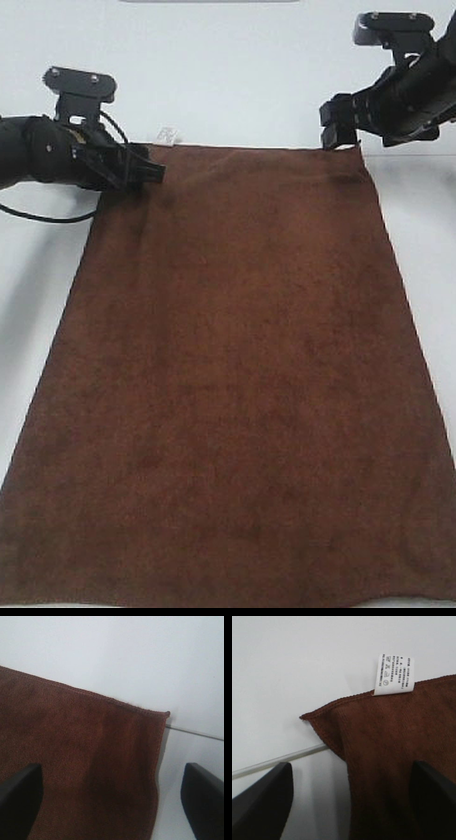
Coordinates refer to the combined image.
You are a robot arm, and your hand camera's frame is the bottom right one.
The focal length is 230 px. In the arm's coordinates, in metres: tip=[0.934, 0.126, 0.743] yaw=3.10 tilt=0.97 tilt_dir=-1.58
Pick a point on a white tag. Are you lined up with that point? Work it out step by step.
White tag: at (393, 674)
Going straight down, the gripper lands at: (351, 785)
Error right in the image ≈ 0.030 m
Error up in the image ≈ 0.074 m
Image right, in the arm's axes = (cos(yaw), sin(yaw)) = (cos(3.10), sin(3.10)) = (-0.999, 0.042)
Image up, in the arm's axes = (-sin(yaw), cos(yaw)) = (-0.042, -0.999)
Move = error right * image right + error up * image up = 0.030 * (-0.999, 0.042) + 0.074 * (-0.042, -0.999) = (-0.033, -0.073) m
Target = tip + move = (0.934, 0.126) + (-0.033, -0.073) = (0.901, 0.053) m
Length of the move = sqrt((-0.033)^2 + (-0.073)^2) = 0.080 m
Lined up (within 0.02 m)? 0.080 >= 0.02, so no
